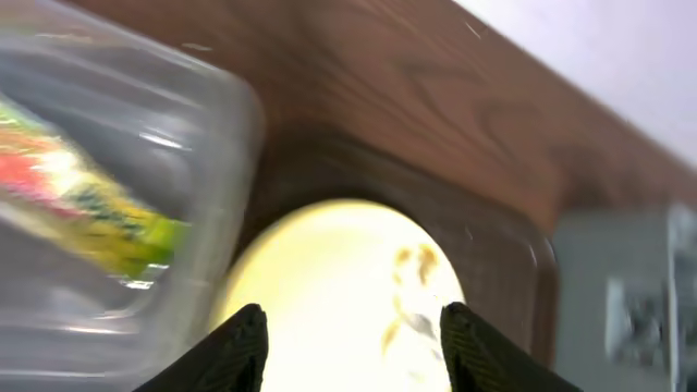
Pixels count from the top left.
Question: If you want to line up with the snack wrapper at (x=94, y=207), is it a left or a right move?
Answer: left

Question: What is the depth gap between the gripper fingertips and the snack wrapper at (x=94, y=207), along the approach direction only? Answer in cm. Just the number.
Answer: 8.6

